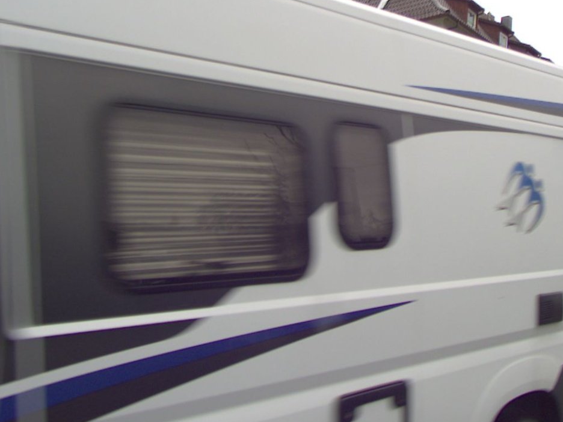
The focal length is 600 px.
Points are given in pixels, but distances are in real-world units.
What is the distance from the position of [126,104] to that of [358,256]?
87 cm

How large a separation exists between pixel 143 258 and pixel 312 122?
2.28 feet

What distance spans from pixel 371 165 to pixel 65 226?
1.24 meters

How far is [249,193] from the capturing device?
2.17m

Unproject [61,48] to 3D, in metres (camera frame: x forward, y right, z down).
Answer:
(1.66, -0.57, -0.41)

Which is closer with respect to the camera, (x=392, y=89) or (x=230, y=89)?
(x=230, y=89)

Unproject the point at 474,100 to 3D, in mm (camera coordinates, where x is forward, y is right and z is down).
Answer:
(2663, 877, -483)

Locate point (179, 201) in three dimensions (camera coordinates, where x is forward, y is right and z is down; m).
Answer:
(1.92, -0.32, -0.03)

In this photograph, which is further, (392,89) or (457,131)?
(457,131)

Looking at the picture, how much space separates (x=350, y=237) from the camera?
7.06ft

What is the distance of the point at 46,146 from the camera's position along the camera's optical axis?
1583 millimetres

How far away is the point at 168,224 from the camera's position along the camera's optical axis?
1885 mm

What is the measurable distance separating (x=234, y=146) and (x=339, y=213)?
0.42m

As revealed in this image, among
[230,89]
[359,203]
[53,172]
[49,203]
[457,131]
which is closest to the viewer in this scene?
[53,172]

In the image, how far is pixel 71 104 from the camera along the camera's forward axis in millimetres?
1623

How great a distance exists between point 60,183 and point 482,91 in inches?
74.4

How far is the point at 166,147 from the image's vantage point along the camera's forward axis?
1962 millimetres

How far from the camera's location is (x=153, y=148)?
186cm

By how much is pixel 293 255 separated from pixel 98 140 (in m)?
0.72

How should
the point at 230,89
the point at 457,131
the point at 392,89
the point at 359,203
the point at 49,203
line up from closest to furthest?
1. the point at 49,203
2. the point at 230,89
3. the point at 359,203
4. the point at 392,89
5. the point at 457,131

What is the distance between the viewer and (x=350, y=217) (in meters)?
2.08

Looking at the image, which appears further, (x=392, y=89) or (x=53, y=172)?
(x=392, y=89)

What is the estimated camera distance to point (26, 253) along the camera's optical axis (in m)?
1.54
